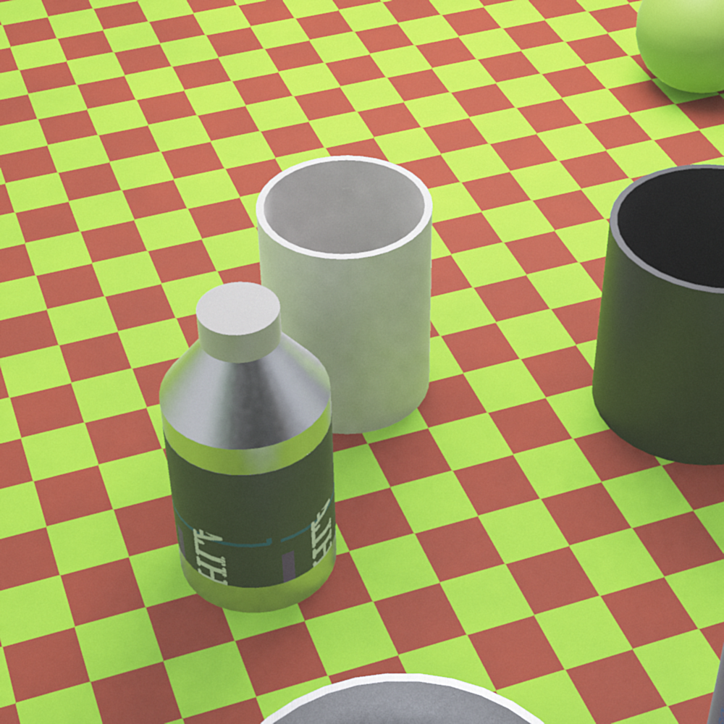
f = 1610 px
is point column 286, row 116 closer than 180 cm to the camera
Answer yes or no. Yes.
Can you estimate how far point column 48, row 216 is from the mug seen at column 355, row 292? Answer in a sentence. The estimated distance from point column 48, row 216 to the mug seen at column 355, row 292 is 24.6 cm.
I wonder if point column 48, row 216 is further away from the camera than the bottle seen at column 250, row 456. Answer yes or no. Yes.
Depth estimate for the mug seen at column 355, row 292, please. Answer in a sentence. The z-distance from the camera to the mug seen at column 355, row 292 is 66.1 cm.
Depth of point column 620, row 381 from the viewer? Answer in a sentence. By my estimate, point column 620, row 381 is 69.1 cm from the camera.
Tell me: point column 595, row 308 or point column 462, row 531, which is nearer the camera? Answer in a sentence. Of point column 595, row 308 and point column 462, row 531, the camera is closer to point column 462, row 531.
